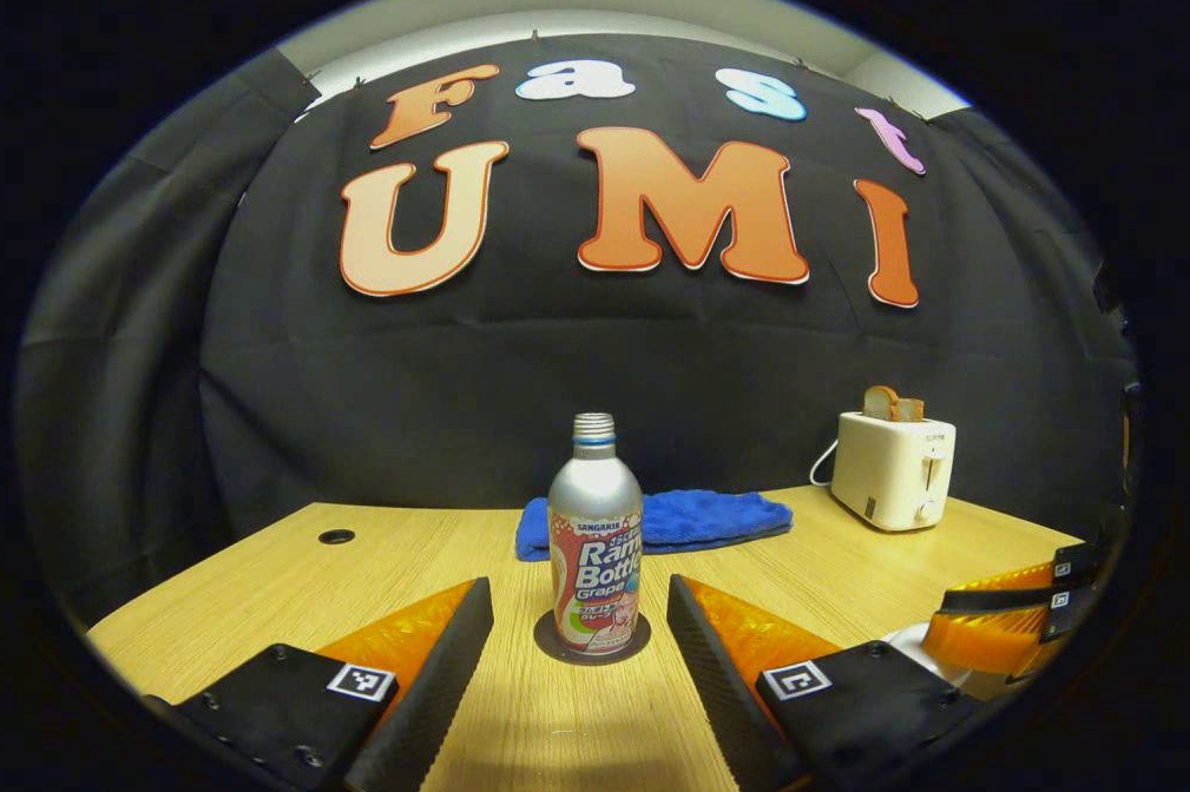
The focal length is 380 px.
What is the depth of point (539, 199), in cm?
50.3
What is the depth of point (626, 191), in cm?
48.5
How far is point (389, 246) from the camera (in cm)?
50.5
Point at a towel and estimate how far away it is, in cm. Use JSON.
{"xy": [694, 517], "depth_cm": 45.1}
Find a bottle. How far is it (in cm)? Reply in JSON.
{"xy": [595, 500], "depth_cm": 20.9}
